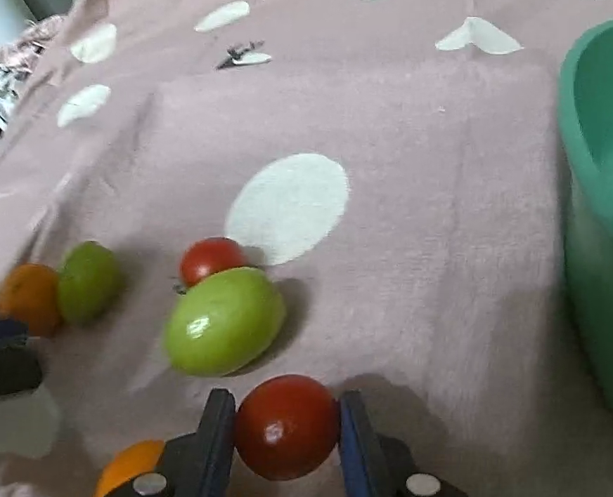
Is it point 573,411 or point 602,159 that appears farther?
point 602,159

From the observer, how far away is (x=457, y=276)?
0.149m

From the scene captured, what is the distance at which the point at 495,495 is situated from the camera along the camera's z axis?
90 millimetres

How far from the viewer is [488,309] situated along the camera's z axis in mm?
132

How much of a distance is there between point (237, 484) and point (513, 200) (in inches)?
5.83

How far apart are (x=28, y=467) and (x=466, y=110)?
27.0cm

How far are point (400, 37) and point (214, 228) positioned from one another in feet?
0.705

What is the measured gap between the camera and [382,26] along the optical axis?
331 millimetres

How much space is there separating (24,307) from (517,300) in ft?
0.776

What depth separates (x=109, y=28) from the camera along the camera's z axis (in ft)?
1.708

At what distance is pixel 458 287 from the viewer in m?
0.146

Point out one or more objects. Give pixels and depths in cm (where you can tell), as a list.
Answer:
- red tomato (286, 428): 10.4 cm
- small tomato (212, 260): 18.6 cm
- green fruit (225, 321): 15.2 cm
- orange (133, 465)
- cloth (429, 153): 20.0 cm

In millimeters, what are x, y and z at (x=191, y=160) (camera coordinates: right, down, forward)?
(-75, -59, 274)

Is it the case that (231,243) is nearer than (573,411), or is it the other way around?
(573,411)

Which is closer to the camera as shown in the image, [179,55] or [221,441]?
[221,441]

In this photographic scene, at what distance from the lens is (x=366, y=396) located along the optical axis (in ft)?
0.469

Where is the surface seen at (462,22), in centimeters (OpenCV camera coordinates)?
(12.7, -18.7, 30.1)

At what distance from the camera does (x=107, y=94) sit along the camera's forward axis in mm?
421
